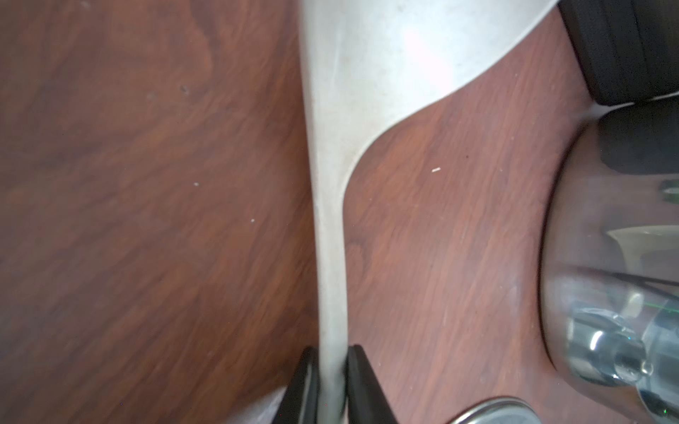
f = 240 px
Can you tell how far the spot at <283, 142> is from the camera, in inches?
3 in, roughly.
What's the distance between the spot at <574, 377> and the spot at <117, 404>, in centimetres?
The distance is about 27 cm.
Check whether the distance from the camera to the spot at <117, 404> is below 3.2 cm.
No
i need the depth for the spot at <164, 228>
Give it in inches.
3 in, roughly.
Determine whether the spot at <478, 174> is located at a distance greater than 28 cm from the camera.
No
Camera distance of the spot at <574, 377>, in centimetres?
The depth is 17 cm.
